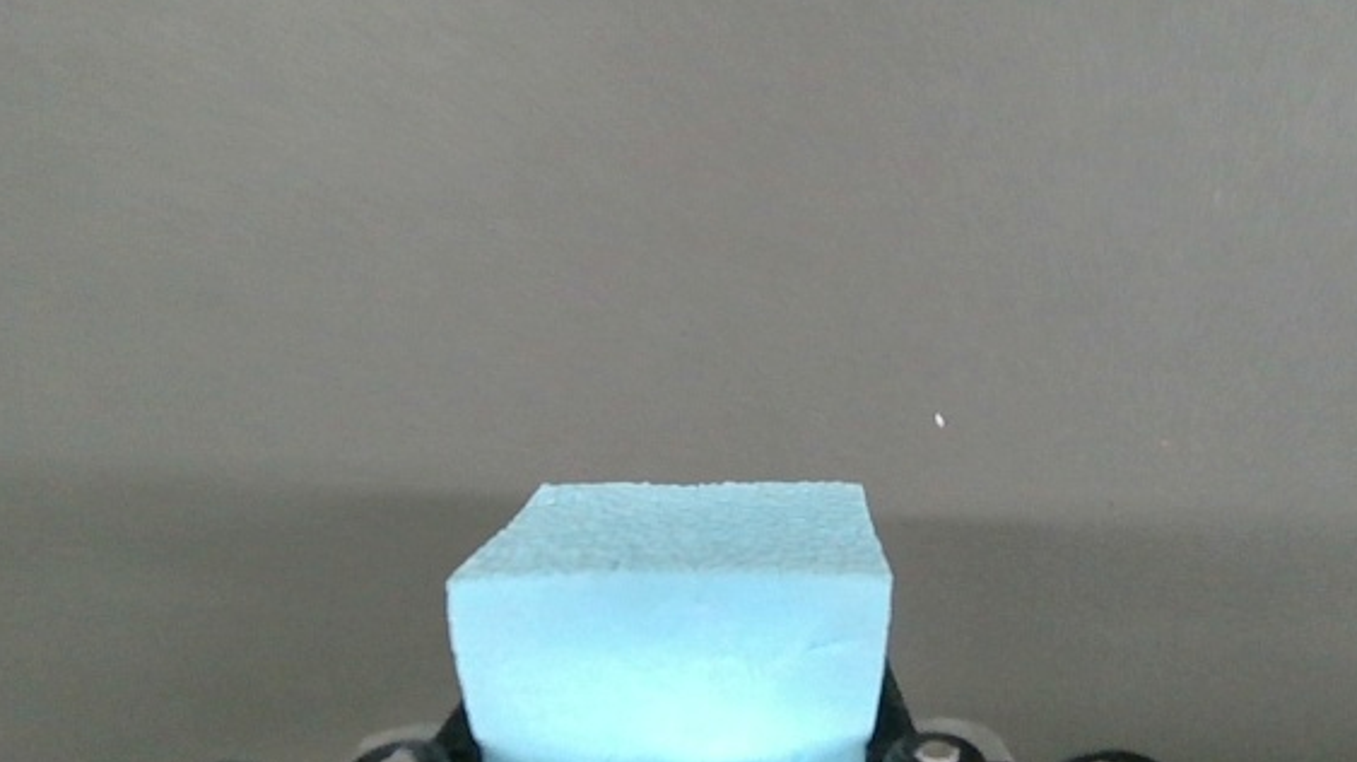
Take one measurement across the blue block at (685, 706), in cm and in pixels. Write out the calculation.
True size ~ 5.1 cm
Endpoints: (466, 706), (876, 706)
Size in pixels = 876 - 466 = 410 px
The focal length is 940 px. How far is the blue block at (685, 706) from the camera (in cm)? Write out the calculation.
Distance from the camera = focal length * true size / size in pixels = 940 * 5.1 / 410 = 11.7 cm
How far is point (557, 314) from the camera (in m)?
0.30
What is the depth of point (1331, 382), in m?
0.31
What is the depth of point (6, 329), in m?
0.30
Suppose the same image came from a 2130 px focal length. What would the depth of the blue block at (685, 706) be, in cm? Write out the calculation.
Distance from the camera = focal length * true size / size in pixels = 2130 * 5.1 / 410 = 26.5 cm
